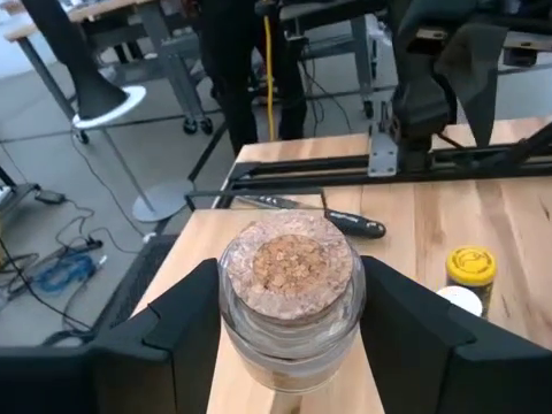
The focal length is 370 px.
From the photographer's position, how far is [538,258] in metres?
0.528

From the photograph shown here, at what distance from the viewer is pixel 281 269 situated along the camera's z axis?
9.1 centimetres

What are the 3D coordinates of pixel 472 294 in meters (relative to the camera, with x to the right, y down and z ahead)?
(0.201, 0.090, 0.390)

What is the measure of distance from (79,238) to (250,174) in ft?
5.721

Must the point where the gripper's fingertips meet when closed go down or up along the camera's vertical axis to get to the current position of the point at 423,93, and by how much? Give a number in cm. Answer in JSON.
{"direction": "up", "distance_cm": 19.7}

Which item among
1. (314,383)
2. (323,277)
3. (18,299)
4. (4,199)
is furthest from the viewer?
(4,199)

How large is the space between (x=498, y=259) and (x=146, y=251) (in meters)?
0.843

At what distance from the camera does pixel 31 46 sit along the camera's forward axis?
2.695 metres

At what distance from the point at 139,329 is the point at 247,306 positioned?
0.029 metres

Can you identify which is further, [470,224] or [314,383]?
[470,224]

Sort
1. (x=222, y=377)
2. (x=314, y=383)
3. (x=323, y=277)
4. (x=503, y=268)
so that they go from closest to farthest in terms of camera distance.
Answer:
(x=323, y=277)
(x=314, y=383)
(x=222, y=377)
(x=503, y=268)

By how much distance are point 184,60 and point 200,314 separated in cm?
273.0

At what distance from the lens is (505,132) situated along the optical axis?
2.453ft

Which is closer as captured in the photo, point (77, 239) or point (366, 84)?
point (77, 239)

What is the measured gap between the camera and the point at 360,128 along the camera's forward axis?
224.3cm

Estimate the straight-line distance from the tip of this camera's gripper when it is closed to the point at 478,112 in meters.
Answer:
0.228

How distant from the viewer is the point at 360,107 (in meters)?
2.434

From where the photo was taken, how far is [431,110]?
1.971ft

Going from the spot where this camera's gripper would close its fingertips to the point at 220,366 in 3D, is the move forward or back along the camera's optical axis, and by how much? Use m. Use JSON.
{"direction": "forward", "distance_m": 0.243}

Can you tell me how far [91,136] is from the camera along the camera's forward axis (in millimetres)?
3348

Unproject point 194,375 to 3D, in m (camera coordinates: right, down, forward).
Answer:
(-0.016, 0.033, 0.072)

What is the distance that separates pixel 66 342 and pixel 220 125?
1.788m

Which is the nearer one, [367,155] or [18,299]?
[367,155]

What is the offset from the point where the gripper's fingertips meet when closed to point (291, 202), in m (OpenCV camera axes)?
(0.025, -0.028, 0.622)

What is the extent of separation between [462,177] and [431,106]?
0.524ft

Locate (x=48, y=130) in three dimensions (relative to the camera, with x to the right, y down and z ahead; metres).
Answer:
(-2.223, -0.750, 3.522)

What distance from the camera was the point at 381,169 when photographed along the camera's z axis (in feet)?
2.384
